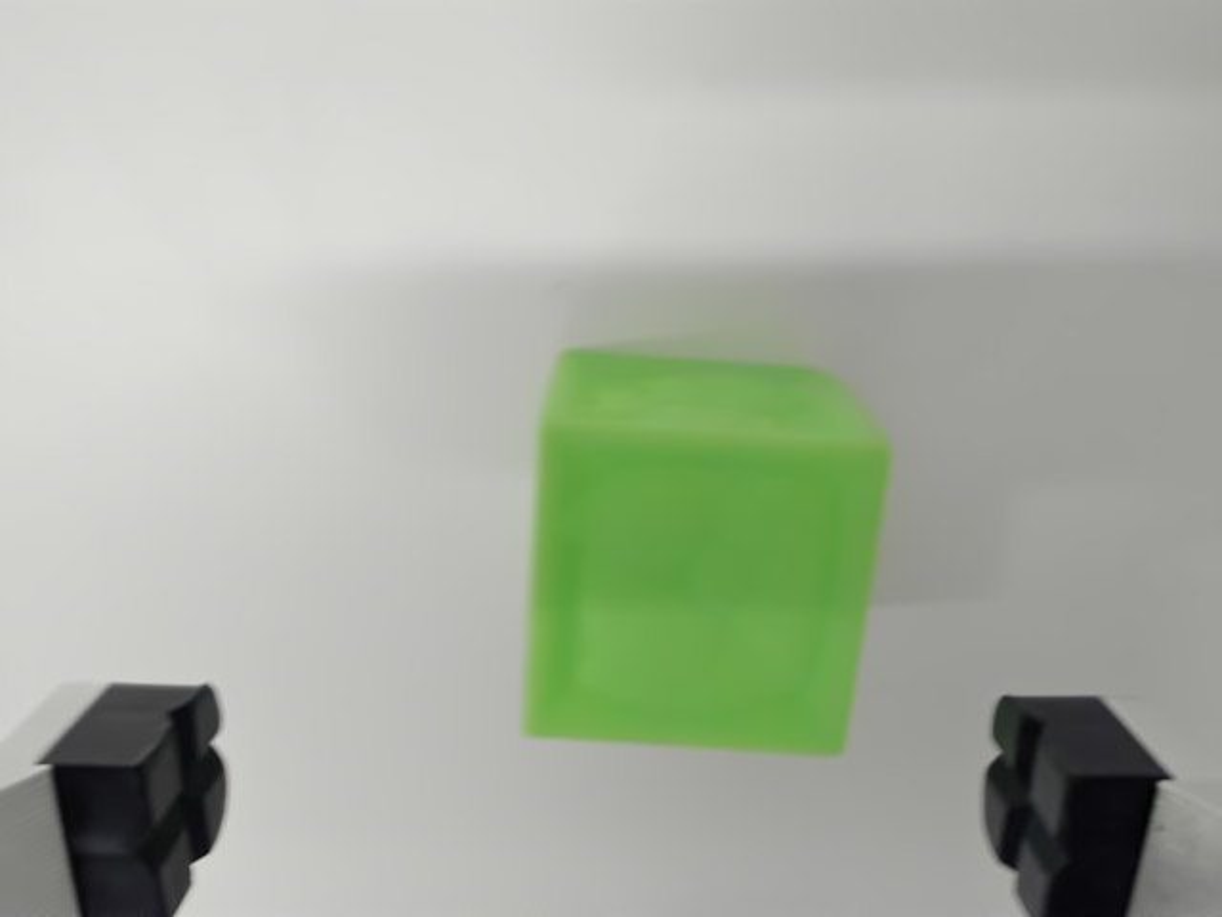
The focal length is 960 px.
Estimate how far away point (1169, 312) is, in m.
0.193
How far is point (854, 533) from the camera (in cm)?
15.4
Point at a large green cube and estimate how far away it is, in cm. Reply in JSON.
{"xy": [711, 488], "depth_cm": 15.2}
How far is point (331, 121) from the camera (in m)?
0.185
